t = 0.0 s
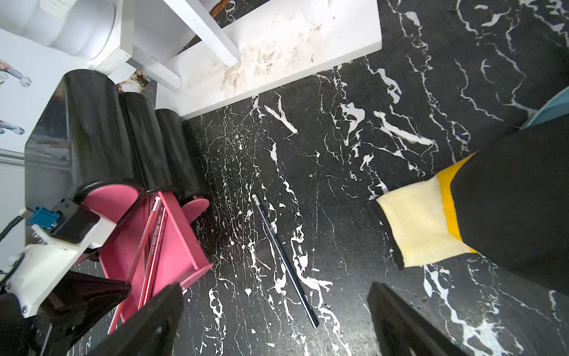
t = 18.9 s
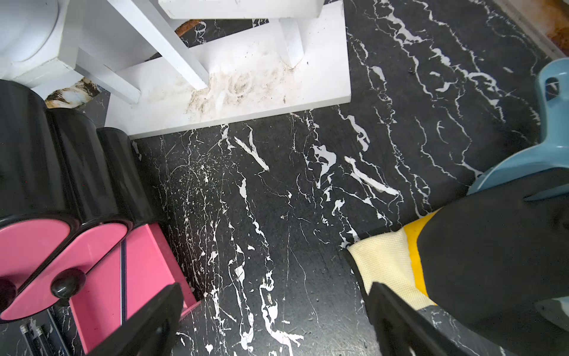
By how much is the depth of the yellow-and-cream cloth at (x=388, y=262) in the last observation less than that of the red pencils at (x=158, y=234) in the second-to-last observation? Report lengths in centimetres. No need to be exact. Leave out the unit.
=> 10
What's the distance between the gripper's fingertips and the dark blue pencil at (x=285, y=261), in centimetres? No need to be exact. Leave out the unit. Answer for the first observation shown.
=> 20
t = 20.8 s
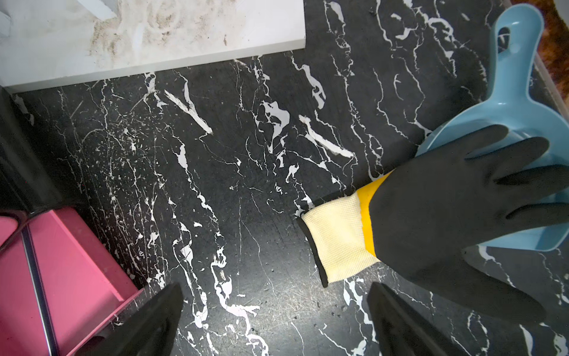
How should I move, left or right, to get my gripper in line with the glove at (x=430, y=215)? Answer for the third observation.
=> right
